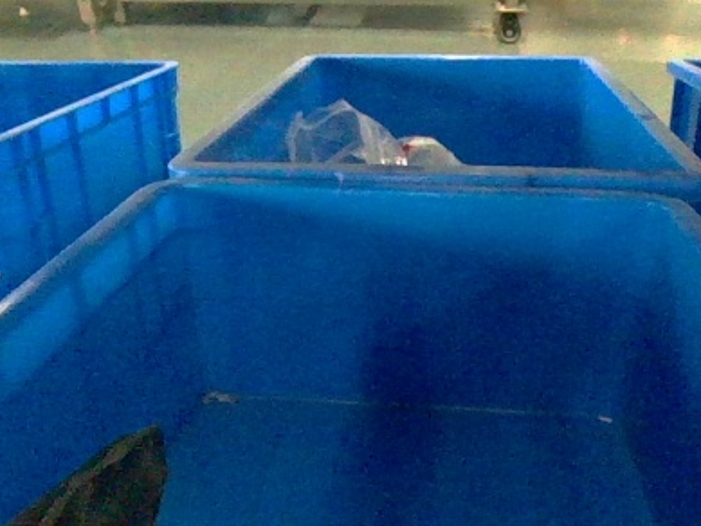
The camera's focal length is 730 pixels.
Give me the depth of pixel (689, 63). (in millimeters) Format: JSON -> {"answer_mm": 802}
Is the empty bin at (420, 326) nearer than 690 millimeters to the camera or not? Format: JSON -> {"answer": true}
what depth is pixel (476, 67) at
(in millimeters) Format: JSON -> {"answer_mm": 860}
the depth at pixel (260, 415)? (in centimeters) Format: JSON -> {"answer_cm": 48.9}
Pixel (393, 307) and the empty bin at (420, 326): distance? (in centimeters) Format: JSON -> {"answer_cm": 2.2}
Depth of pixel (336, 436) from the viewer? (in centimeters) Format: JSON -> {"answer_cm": 46.6}
